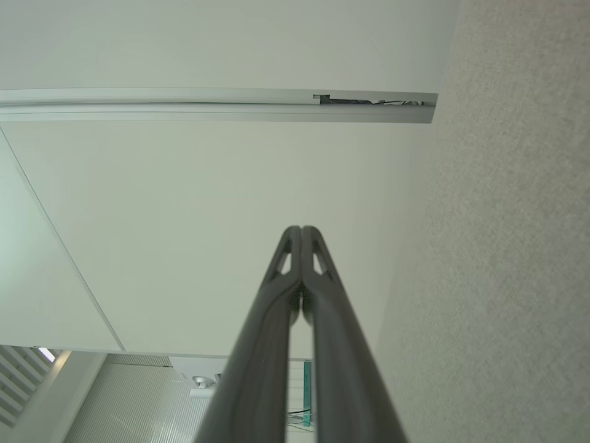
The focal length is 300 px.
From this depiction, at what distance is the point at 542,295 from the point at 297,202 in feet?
2.11

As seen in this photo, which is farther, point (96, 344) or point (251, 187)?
point (96, 344)

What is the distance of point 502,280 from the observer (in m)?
0.20

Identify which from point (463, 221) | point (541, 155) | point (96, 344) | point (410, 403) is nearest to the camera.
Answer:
point (541, 155)

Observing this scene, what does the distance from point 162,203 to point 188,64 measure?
368 mm

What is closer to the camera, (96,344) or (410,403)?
(410,403)

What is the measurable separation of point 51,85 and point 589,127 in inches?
34.16

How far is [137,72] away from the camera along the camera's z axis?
0.61 m

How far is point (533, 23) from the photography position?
0.571 feet

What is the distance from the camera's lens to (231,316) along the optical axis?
1107mm

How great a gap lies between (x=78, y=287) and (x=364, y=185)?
1003mm

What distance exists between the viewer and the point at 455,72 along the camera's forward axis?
0.962 ft

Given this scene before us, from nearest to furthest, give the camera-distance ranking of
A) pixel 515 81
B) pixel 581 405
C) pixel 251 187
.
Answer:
pixel 581 405 < pixel 515 81 < pixel 251 187

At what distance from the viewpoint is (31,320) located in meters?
1.17

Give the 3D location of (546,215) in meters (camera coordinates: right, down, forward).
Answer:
(0.143, -0.004, 0.164)

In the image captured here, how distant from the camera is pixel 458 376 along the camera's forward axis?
25.8 centimetres

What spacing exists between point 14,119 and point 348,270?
36.66 inches

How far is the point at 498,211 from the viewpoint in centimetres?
20.7

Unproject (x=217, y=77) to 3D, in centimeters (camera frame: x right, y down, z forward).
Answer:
(-15.6, -29.2, 61.2)

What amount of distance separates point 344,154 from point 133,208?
0.58m

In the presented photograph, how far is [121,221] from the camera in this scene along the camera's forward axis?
2.816 feet

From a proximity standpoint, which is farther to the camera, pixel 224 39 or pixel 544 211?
pixel 224 39

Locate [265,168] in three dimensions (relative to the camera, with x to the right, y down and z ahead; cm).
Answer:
(-7.1, -13.0, 73.2)
